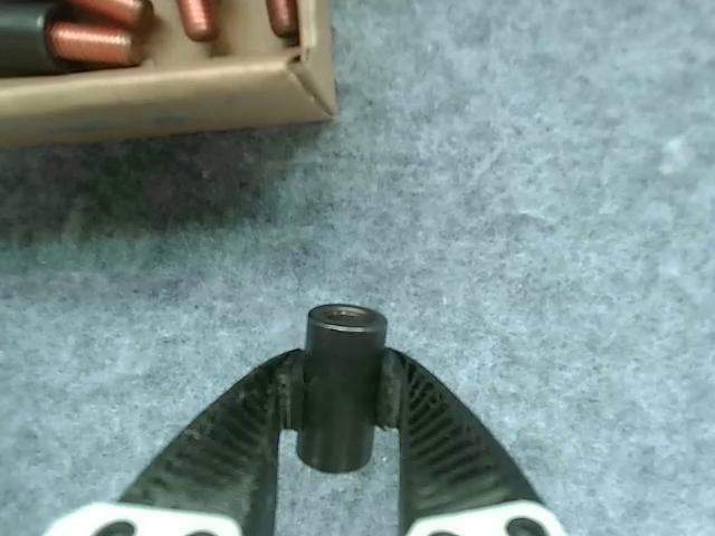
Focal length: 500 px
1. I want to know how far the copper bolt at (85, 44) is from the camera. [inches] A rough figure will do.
Maybe 5 inches.
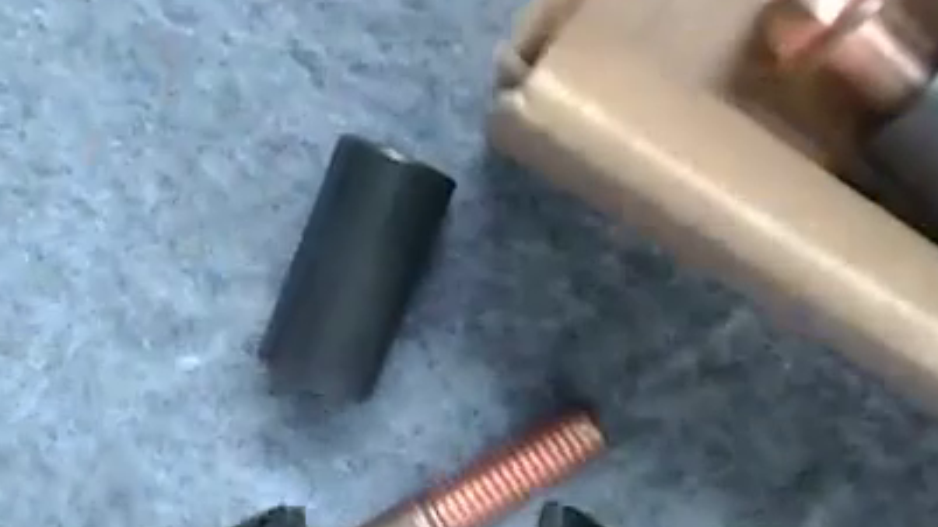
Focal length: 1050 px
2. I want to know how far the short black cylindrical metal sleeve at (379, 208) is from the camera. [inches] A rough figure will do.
Maybe 6 inches.
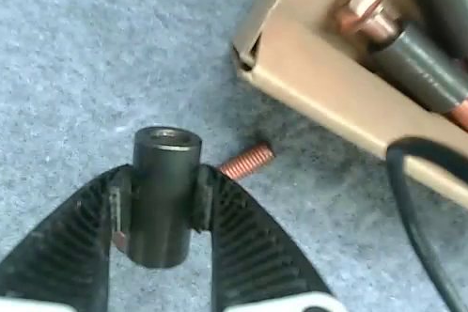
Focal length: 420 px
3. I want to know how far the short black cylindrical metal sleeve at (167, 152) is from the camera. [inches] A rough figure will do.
Maybe 4 inches.
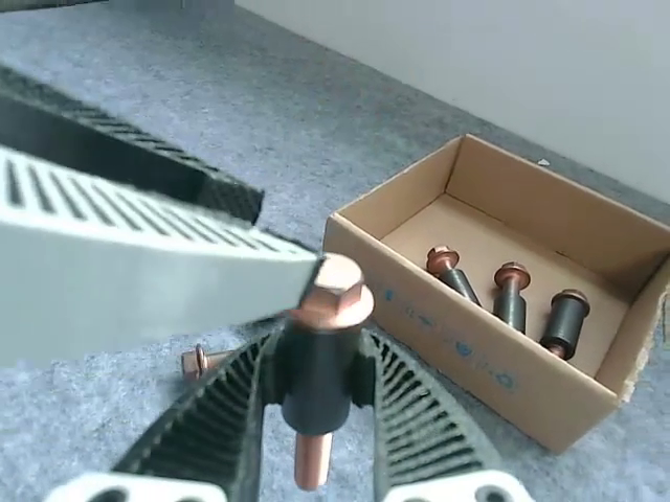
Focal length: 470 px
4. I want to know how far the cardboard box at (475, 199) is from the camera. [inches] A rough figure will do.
Maybe 14 inches.
